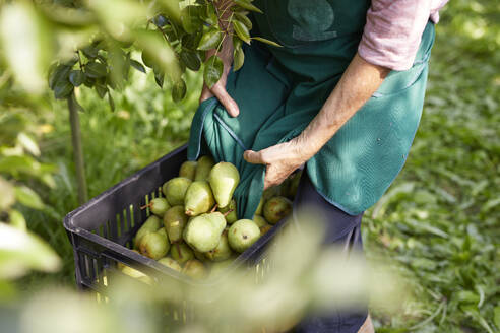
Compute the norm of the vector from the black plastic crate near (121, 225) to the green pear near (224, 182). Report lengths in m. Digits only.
0.25
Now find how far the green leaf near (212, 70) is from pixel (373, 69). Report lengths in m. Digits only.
0.30
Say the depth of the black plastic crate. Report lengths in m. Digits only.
1.67
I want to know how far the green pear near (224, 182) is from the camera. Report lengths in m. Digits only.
1.60
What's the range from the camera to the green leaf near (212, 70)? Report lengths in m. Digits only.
1.48
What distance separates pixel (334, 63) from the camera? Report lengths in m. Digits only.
1.54
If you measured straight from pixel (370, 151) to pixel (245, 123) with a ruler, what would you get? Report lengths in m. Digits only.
0.29
